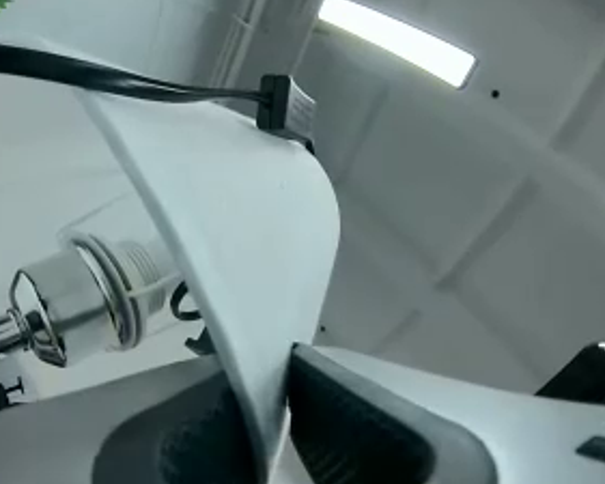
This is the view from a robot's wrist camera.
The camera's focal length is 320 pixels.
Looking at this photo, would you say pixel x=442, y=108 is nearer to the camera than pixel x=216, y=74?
yes
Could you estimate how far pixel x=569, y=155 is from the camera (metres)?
1.90
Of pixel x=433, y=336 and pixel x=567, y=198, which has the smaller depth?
pixel x=567, y=198
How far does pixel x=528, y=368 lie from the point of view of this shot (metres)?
2.47
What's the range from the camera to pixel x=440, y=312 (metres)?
2.94
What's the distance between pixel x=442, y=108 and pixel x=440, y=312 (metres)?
1.82
